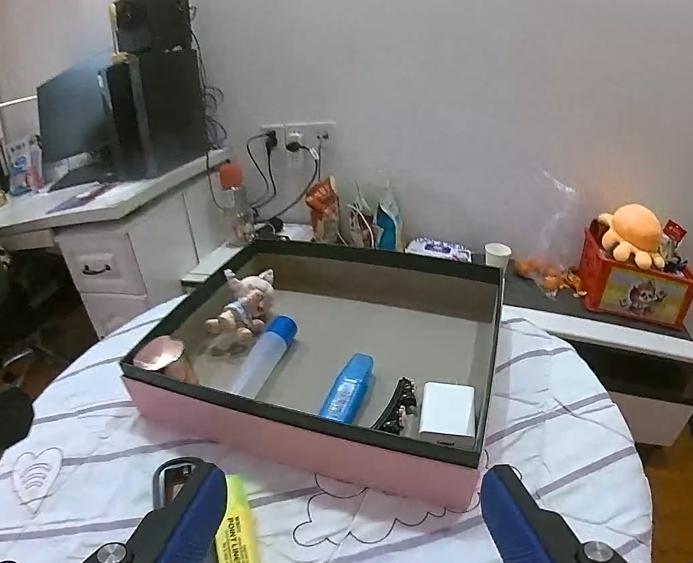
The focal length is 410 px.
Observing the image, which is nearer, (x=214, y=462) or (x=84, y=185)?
(x=214, y=462)

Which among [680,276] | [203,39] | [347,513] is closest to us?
[347,513]

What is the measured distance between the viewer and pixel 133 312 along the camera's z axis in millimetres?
1035

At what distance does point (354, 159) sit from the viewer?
1.22 meters

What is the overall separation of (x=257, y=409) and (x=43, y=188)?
1.80 meters

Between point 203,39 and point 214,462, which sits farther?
point 203,39

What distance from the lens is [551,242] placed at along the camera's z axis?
1.04m

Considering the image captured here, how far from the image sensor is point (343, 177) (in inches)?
49.30

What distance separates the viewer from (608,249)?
92.9cm

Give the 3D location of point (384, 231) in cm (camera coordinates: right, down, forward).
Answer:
(10.1, -13.8, 112.6)

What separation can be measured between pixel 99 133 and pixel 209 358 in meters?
1.28

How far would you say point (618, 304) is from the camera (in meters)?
0.93

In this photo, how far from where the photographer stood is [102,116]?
3.874 feet

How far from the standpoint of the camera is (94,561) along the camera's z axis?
5.7 cm

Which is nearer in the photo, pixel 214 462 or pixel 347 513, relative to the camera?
pixel 347 513

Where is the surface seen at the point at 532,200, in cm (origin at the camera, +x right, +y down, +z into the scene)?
(52.7, -25.3, 109.3)

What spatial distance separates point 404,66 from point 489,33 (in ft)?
0.84

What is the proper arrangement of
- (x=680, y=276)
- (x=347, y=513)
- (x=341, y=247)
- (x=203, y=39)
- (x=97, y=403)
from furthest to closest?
(x=203, y=39)
(x=680, y=276)
(x=341, y=247)
(x=97, y=403)
(x=347, y=513)

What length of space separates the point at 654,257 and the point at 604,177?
0.27 metres

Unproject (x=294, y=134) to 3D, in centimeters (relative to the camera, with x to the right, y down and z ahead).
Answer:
(-15.9, -46.2, 122.5)

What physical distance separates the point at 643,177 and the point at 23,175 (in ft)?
8.14

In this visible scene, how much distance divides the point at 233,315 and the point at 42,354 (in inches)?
60.28

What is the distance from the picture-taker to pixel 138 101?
0.94 meters
